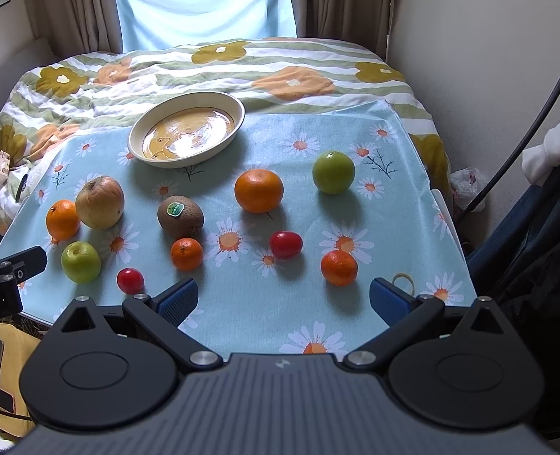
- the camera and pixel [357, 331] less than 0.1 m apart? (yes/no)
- No
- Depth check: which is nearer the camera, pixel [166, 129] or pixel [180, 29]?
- Pixel [166, 129]
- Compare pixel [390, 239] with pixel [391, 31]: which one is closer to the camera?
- Pixel [390, 239]
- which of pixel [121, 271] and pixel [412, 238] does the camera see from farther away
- Pixel [412, 238]
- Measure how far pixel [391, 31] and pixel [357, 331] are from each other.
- 1.558 m
